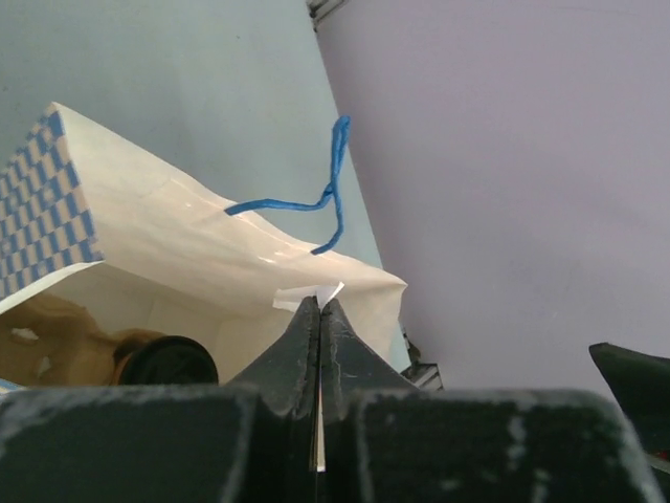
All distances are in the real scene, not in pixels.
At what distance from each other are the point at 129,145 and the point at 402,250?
2.297 ft

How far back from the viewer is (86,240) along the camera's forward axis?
0.667ft

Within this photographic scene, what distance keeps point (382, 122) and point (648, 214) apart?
1.492ft

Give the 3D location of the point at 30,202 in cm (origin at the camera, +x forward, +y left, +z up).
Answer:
(24.1, 16.7, 2.7)

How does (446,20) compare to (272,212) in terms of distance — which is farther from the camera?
(446,20)

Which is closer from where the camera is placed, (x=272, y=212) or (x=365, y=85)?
(x=272, y=212)

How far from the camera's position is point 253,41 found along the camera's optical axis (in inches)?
27.69

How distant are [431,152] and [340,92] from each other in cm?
23.2

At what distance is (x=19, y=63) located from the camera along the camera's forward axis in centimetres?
44.5

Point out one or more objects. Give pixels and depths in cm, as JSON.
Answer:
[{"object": "black-lidded coffee cup", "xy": [165, 362], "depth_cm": 38.4}]

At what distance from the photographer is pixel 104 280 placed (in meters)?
0.46

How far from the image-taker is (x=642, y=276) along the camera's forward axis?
25.30 inches

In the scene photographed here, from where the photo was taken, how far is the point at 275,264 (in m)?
0.35

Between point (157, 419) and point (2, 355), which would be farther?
point (2, 355)

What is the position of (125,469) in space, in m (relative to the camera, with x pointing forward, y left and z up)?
(0.030, 0.014, -0.015)

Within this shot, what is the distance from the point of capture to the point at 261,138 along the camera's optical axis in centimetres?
67.1

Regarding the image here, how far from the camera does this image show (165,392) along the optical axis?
34 mm

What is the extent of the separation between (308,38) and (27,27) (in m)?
0.47
